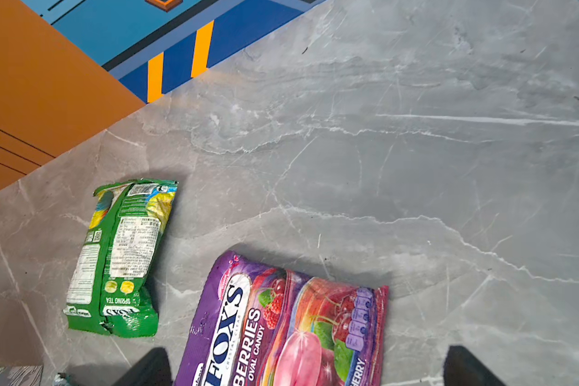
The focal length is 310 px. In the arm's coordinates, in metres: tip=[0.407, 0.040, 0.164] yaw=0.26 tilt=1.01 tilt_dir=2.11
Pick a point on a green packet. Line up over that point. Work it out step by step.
Green packet: pixel (107, 294)
Where the gripper would land: (388, 359)
Error right in the image ≈ -0.270 m
Error up in the image ≈ 0.056 m
Image right, in the arm's axes = (cos(yaw), sin(yaw)) = (cos(0.26), sin(0.26)) = (0.966, 0.257)
Image up, in the arm's axes = (-sin(yaw), cos(yaw)) = (-0.257, 0.966)
Move = error right × image right + error up × image up = -0.270 × (0.966, 0.257) + 0.056 × (-0.257, 0.966) = (-0.275, -0.015) m
New position = tip + move = (0.407, 0.040) + (-0.275, -0.015) = (0.132, 0.025) m
Distance to move = √((-0.275)² + (-0.015)²) = 0.275 m
Already lined up (within 0.02 m)? 0.275 ≥ 0.02, so no
